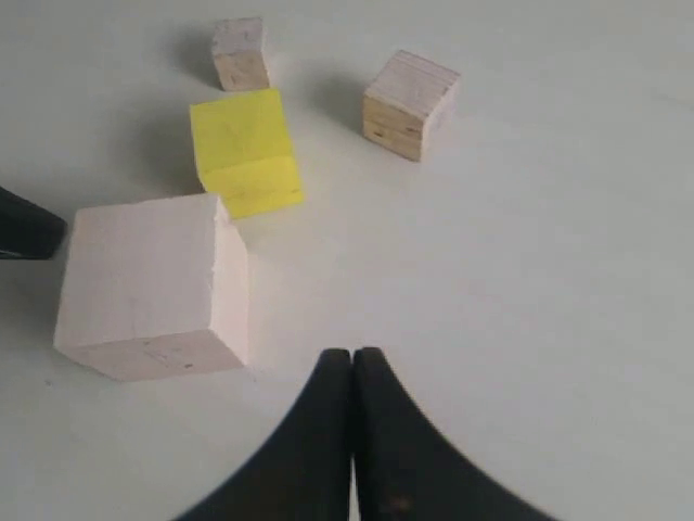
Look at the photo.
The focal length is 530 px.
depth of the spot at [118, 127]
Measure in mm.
429 mm.
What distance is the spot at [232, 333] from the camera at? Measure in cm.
30.7 cm.
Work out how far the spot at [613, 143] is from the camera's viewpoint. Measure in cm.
39.1 cm.
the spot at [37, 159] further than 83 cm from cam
No.
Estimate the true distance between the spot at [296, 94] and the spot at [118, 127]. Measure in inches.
5.7 in.
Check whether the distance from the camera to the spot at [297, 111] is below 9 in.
No.
